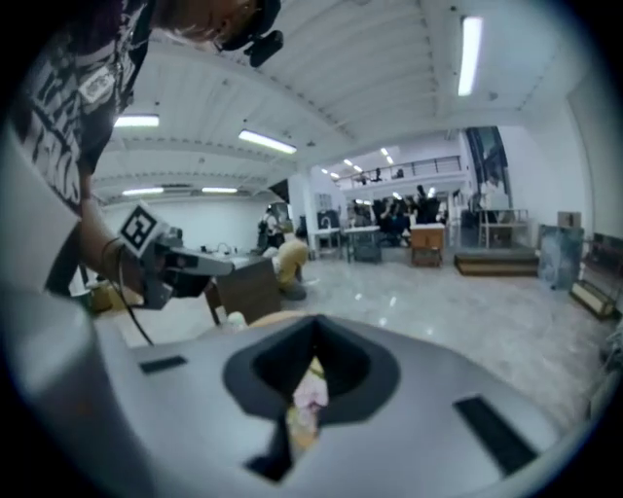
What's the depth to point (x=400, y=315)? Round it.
129 centimeters

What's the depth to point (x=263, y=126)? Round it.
217 centimeters

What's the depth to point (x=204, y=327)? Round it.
135 centimeters

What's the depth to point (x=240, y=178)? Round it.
446 centimeters

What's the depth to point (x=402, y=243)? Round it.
304 centimeters

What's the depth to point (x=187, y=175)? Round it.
318 centimeters

